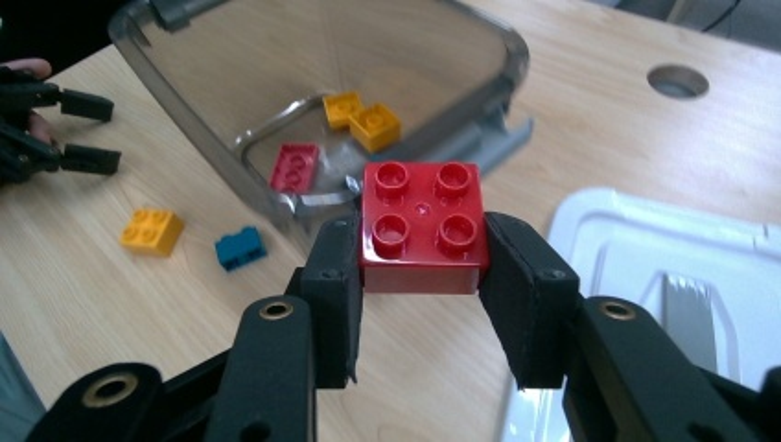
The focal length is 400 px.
What's the depth of the teal brick at (240, 247) in this frame? No need to be exact.

about 0.28 m

Planning a pinch grasp on the teal brick at (240, 247): how wide is it? No need to be exact.

about 0.03 m

Can you tell me whether the red four-stud brick at (424, 225) or the orange brick at (151, 229) is closer to the camera?

the red four-stud brick

